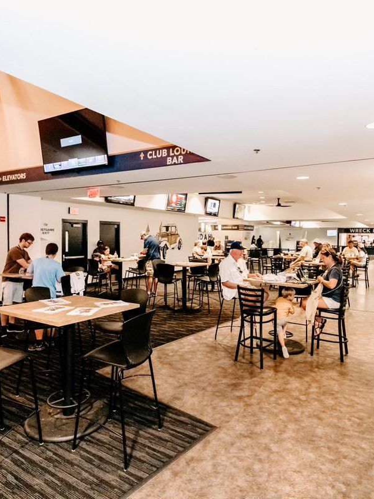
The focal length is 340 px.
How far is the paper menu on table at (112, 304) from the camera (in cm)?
327.1
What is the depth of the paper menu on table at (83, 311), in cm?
291.8
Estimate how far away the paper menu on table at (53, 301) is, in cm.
337.1
